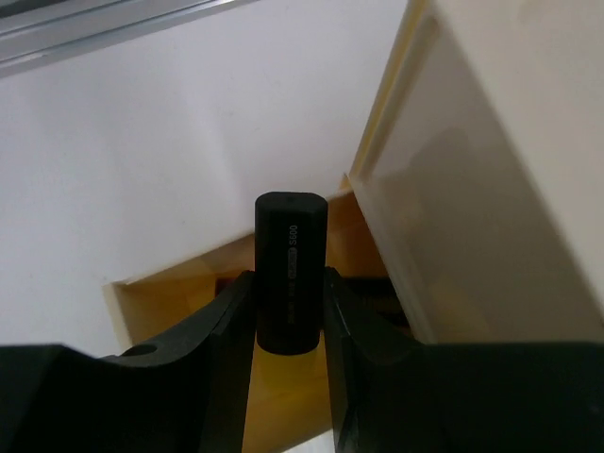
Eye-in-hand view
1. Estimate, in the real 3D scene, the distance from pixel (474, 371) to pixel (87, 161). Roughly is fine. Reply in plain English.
Around 34 centimeters, point to point.
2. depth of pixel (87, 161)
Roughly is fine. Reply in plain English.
Close to 30 centimeters.
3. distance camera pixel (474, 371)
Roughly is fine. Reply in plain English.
Estimated at 3 centimeters.
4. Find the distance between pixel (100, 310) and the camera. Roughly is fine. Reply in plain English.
I'd say 27 centimeters.
